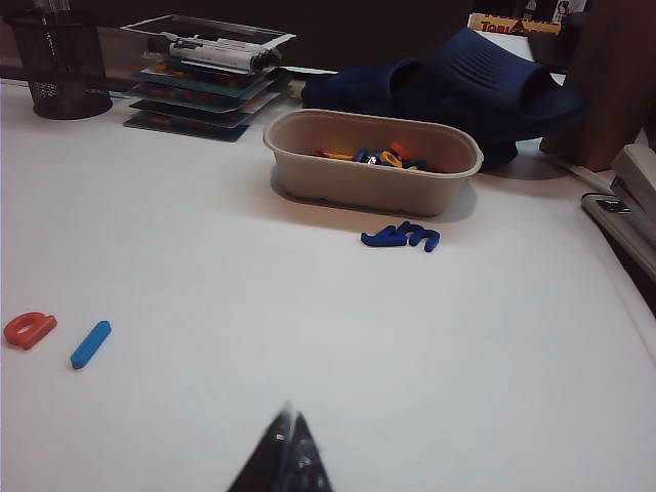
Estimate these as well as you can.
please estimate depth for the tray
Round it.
The tray sits about 37 centimeters away.
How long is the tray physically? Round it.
I'd guess 16 centimeters.
